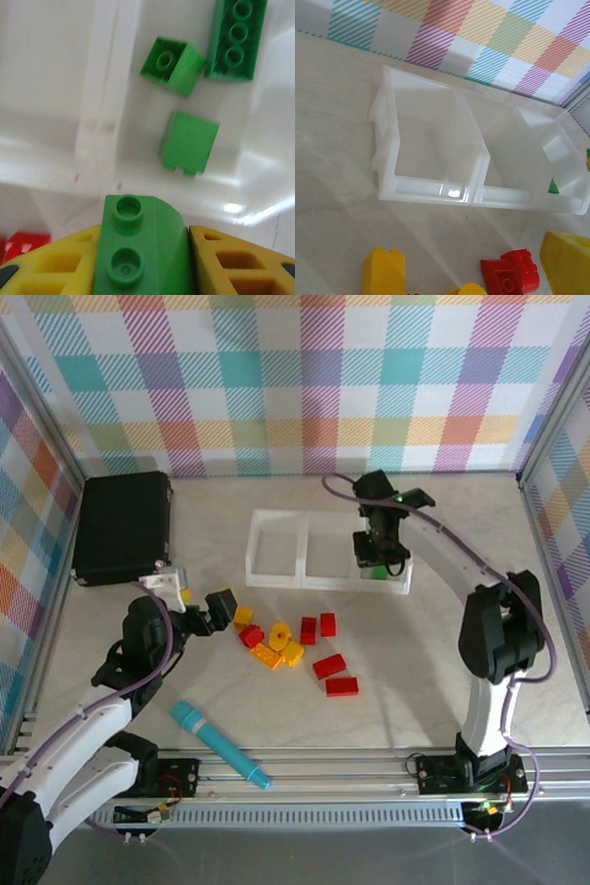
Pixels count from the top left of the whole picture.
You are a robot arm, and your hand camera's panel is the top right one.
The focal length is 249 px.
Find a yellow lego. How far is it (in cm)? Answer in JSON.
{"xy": [383, 274], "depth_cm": 21.6}
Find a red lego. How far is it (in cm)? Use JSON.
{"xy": [508, 278], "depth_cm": 28.5}
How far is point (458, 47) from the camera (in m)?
0.580
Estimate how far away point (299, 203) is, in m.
0.255
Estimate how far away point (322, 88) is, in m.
0.379
